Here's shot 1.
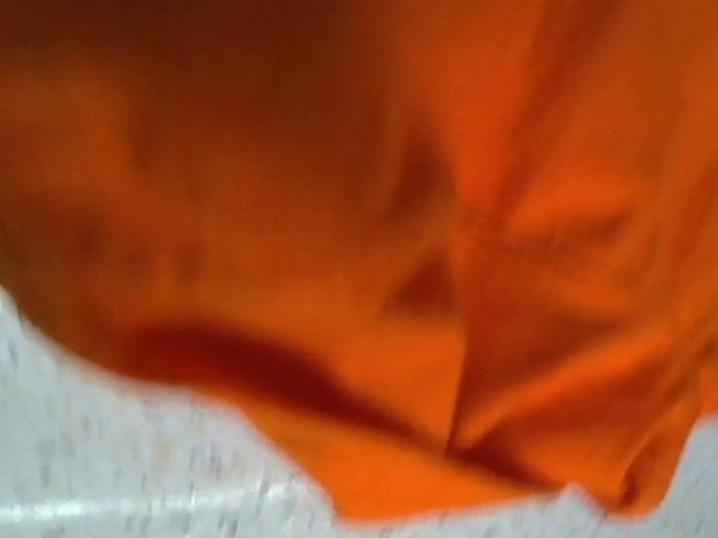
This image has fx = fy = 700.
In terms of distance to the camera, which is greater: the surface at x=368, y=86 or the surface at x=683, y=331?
the surface at x=683, y=331

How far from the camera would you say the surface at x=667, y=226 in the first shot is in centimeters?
roughly 16.6 cm

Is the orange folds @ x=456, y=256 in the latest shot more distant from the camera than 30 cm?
no

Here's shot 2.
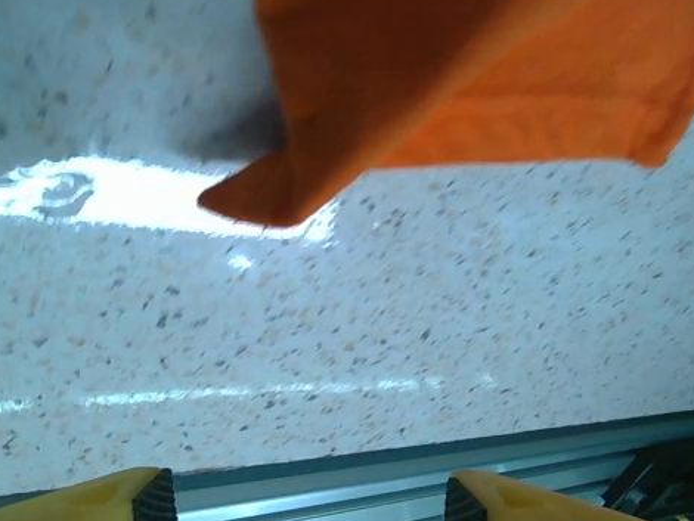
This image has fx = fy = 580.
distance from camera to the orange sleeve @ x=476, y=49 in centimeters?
roughly 12.4 cm

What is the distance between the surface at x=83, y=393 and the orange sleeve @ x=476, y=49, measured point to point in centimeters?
roughly 13.6 cm

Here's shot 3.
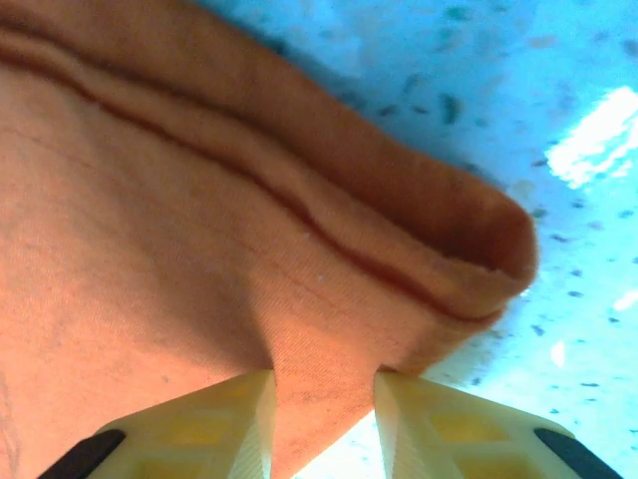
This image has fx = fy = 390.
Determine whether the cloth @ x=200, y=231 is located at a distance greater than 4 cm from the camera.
yes

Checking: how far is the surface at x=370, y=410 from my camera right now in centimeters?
roughly 9.2 cm

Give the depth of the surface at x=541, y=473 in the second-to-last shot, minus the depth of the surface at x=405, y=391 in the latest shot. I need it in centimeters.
26.6 cm

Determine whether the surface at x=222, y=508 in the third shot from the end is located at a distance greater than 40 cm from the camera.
no

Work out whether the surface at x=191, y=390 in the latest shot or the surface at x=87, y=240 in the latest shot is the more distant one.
the surface at x=191, y=390 in the latest shot

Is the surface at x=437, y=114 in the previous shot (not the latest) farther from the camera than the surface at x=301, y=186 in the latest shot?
yes

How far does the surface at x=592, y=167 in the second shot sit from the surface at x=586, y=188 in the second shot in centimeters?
roughly 0.8 cm

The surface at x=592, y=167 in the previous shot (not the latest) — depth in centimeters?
roughly 20.6 cm

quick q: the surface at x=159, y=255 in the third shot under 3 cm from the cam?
no

